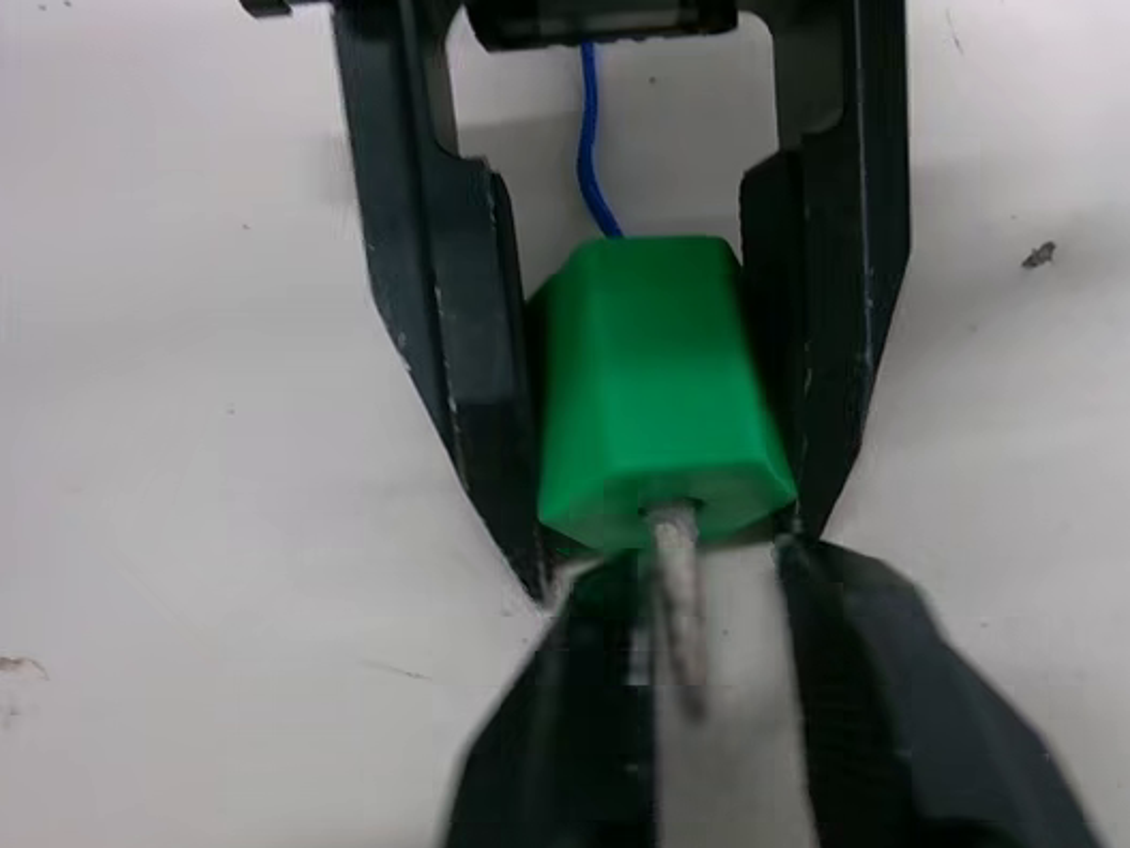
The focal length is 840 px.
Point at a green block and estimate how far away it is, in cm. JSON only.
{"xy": [655, 399], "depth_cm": 9.0}
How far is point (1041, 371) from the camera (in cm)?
12.3
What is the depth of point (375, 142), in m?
0.088
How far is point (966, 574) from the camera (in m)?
0.110
